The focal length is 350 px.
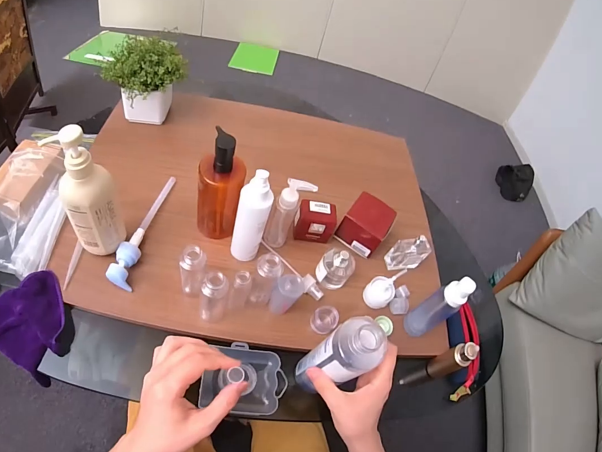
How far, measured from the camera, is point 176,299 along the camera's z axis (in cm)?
48.2

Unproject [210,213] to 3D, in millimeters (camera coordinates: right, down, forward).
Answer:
(-149, -21, 553)

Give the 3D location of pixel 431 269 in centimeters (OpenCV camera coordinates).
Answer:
(26.6, 8.8, 65.8)

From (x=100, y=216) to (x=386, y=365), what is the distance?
0.41 meters

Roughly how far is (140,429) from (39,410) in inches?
33.18

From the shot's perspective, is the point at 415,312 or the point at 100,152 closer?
the point at 415,312

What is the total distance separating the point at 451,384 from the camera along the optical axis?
1.793ft

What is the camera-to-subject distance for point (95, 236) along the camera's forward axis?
16.91 inches

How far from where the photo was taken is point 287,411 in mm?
523

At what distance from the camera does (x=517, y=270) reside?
1.08 meters

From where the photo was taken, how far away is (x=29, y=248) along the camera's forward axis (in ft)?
1.40

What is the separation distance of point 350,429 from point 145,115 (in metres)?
0.69

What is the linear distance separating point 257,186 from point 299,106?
1.791 ft

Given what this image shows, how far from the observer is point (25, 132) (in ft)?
4.31

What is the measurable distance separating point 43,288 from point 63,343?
9.1cm

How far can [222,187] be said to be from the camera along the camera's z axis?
19.76 inches

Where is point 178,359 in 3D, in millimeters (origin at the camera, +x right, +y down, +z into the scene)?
(-110, 126, 290)

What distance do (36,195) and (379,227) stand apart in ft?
2.03

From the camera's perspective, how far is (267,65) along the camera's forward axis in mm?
2347
